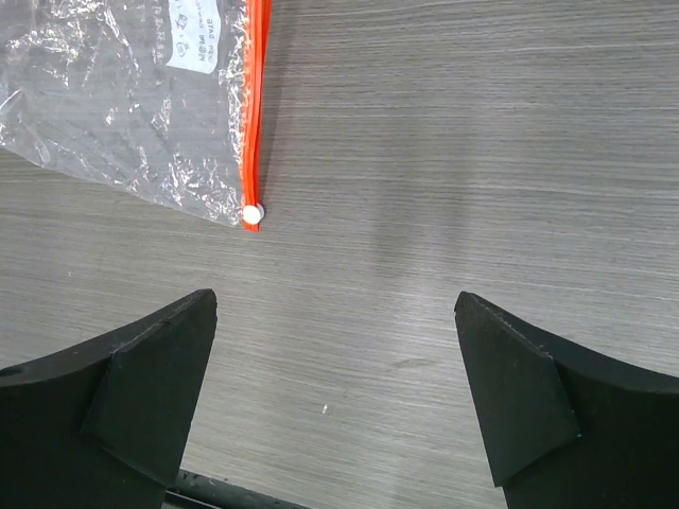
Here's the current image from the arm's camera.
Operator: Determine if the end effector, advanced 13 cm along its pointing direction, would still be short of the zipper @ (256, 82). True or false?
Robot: True.
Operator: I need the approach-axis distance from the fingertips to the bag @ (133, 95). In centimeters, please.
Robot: 25.6 cm.
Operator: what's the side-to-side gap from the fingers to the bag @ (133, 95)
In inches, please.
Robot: 7.1 in left.
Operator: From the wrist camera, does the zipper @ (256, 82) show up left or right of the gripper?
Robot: Left.
